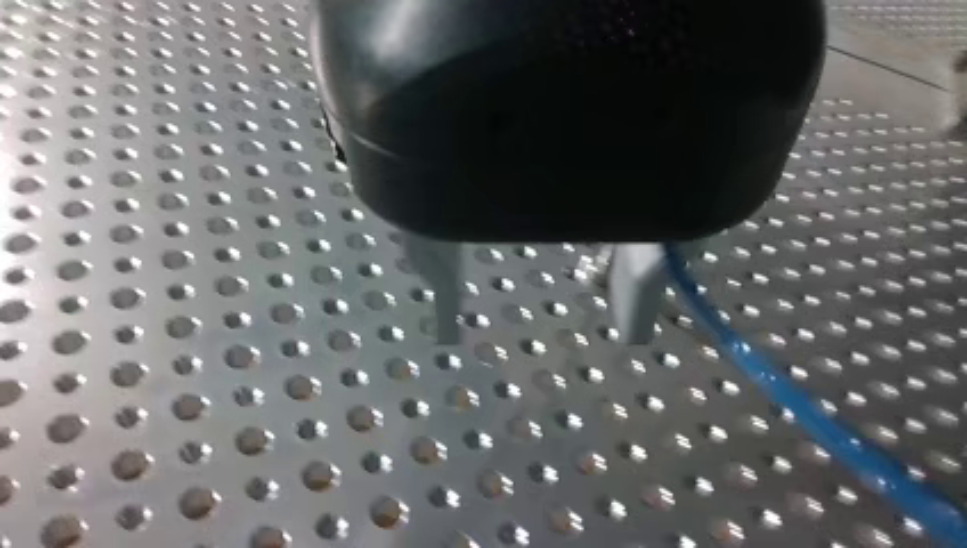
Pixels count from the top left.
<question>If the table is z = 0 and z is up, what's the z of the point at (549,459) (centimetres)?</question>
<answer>0.0</answer>
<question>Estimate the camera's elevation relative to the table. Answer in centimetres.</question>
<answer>16.6</answer>
